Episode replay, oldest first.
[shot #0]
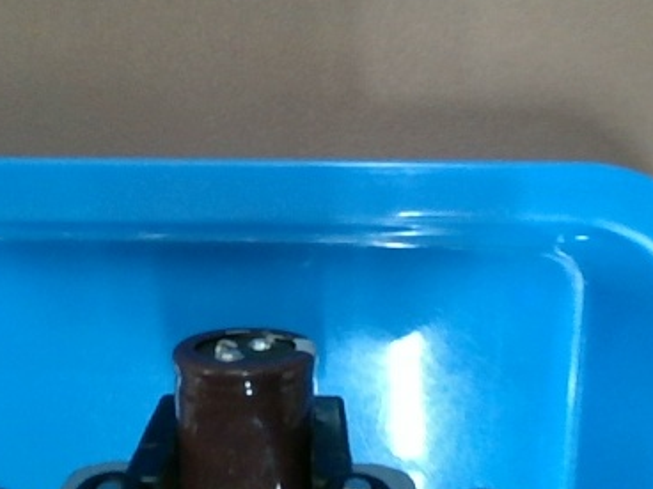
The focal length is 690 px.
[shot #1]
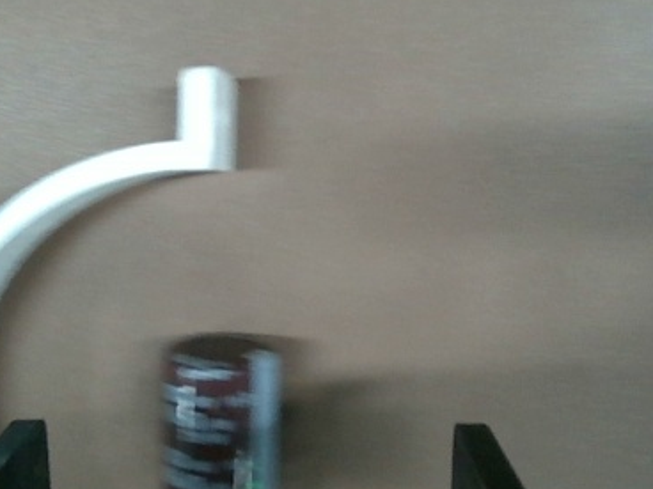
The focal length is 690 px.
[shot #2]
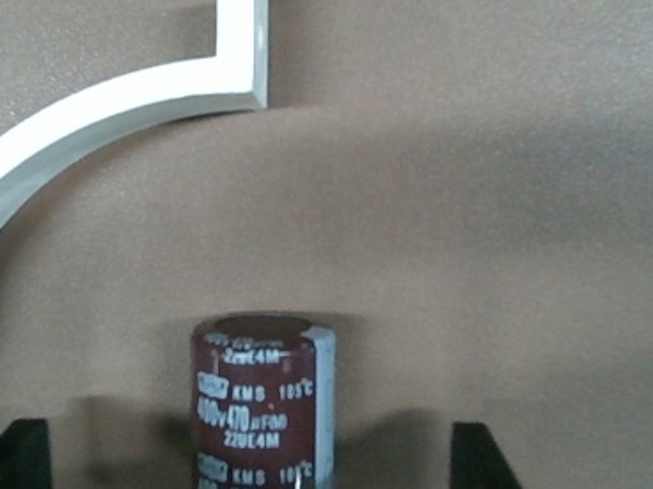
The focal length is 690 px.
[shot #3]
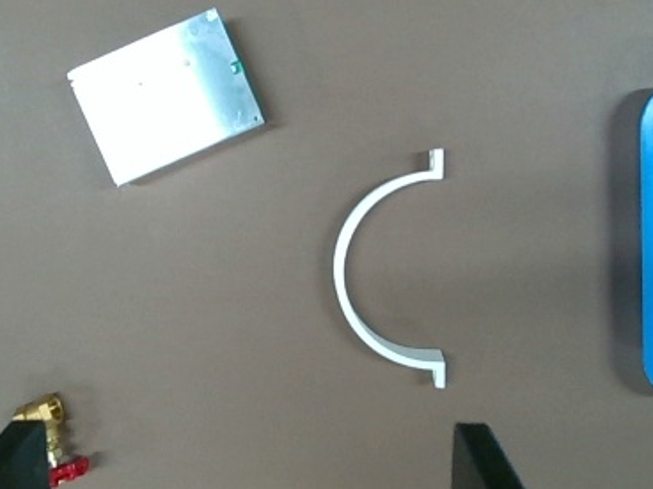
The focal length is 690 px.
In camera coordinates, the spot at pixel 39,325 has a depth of 0.593 meters.
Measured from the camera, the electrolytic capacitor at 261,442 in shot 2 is 0.133 meters away.
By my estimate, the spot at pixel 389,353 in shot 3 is 0.581 meters from the camera.
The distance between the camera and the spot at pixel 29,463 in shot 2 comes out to 0.140 meters.
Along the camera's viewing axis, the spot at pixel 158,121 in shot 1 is 0.187 meters out.
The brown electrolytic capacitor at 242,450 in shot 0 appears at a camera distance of 0.128 meters.
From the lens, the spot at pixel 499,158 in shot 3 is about 0.587 meters away.
